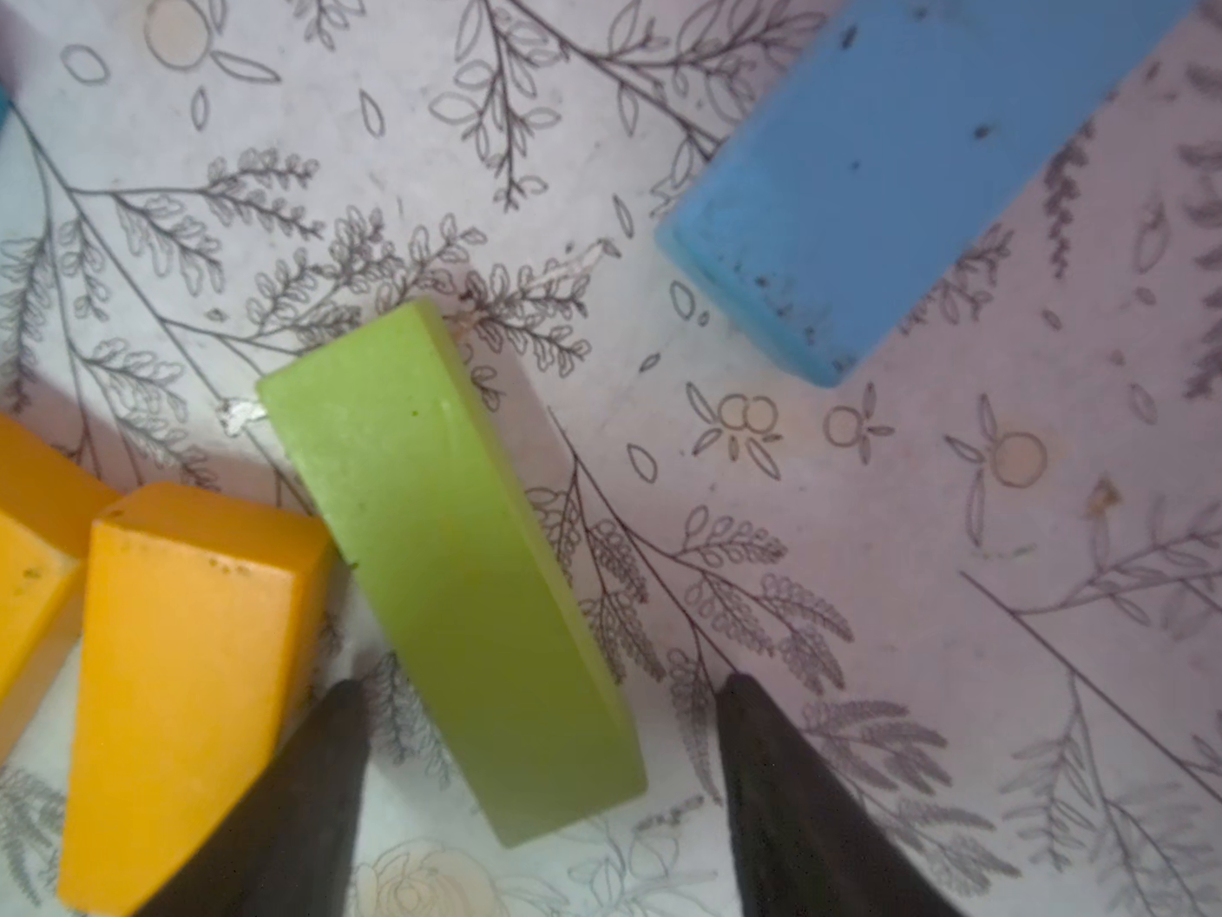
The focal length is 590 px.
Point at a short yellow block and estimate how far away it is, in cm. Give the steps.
Pixel: (184, 687)
Endpoints: (78, 686), (283, 731)
Span in pixels = sqrt((283 - 78)^2 + (731 - 686)^2) = 210 px
Physical span: about 2.9 cm
Depth = focal length * physical span / span in pixels = 590 * 2.9 / 210 = 8.1 cm
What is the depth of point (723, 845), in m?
0.103
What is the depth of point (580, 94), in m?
0.080
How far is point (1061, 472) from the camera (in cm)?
9.0
